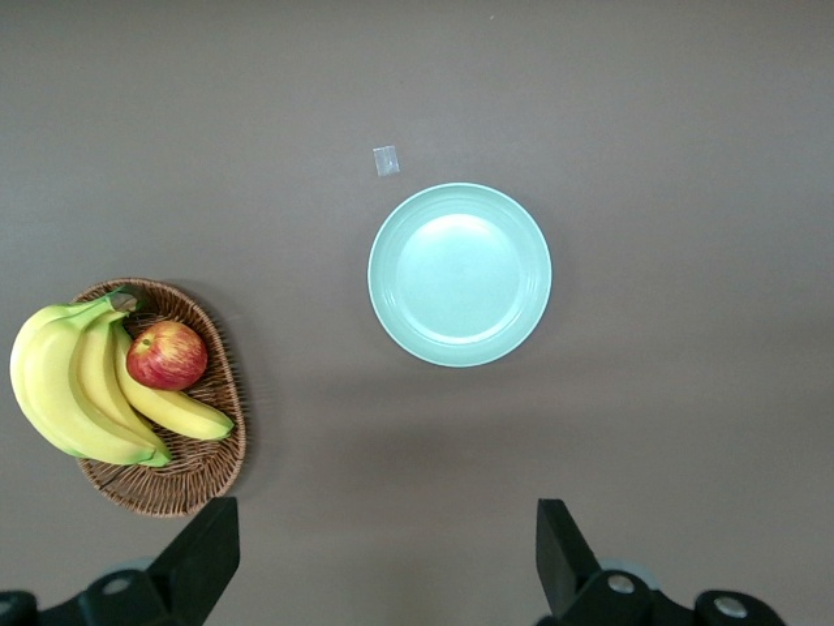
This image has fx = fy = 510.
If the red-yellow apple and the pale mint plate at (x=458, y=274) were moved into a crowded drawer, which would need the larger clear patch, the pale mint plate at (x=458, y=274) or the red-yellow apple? The pale mint plate
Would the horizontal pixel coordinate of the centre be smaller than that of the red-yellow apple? No
